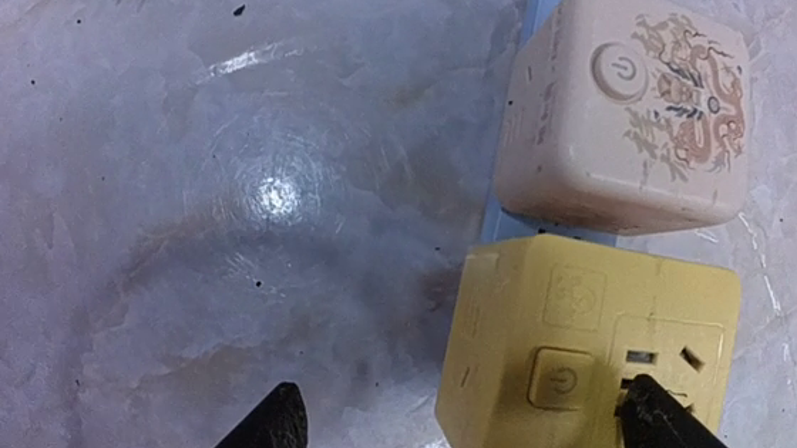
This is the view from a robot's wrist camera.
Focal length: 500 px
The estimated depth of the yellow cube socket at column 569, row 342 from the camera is 96 mm.
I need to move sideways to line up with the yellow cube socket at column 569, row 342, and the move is 22 mm to the right.
